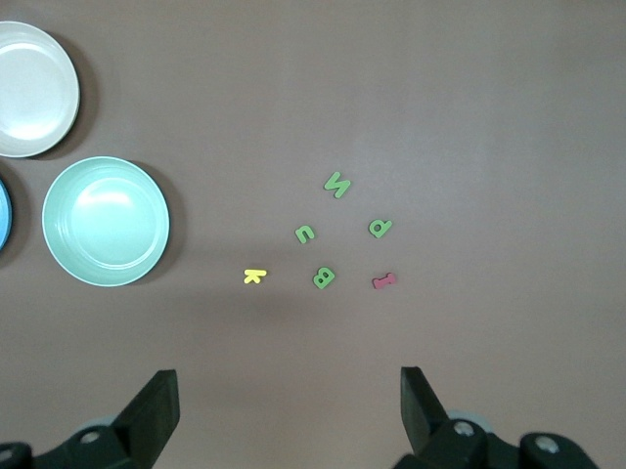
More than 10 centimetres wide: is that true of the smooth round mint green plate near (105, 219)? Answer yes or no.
yes

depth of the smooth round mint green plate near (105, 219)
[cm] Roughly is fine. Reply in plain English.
59 centimetres, roughly.

